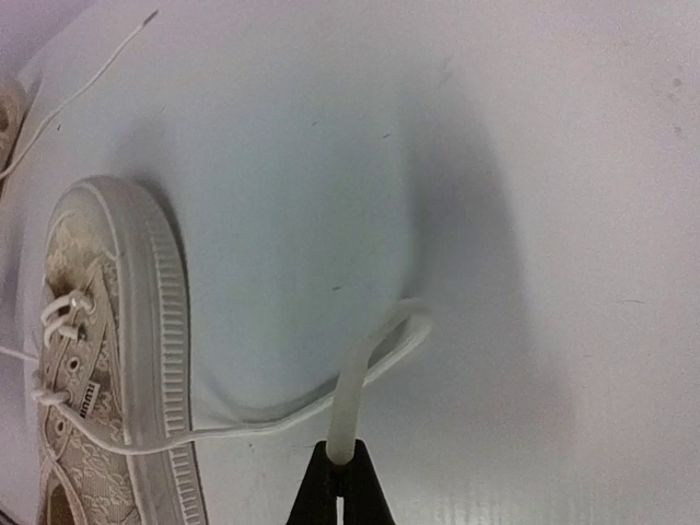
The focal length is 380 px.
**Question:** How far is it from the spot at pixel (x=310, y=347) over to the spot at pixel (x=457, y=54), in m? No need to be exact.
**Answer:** 0.17 m or so.

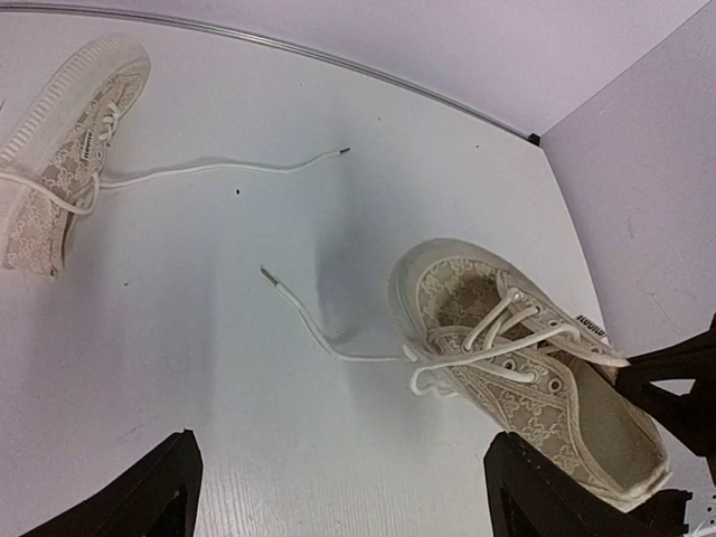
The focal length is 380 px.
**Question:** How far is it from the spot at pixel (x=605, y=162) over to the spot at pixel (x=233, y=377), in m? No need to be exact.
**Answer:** 0.82 m or so.

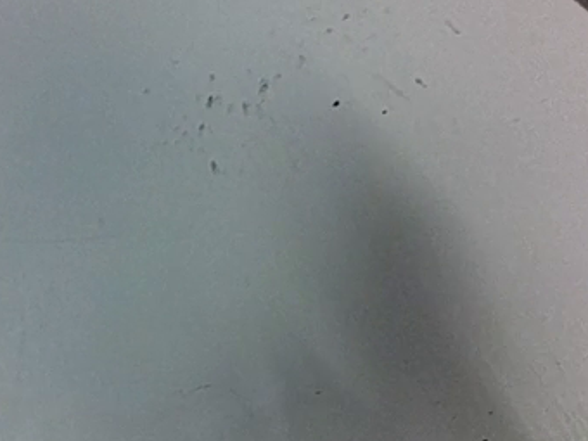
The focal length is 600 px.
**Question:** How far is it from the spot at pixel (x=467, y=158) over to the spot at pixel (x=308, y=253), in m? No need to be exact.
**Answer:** 0.07 m or so.

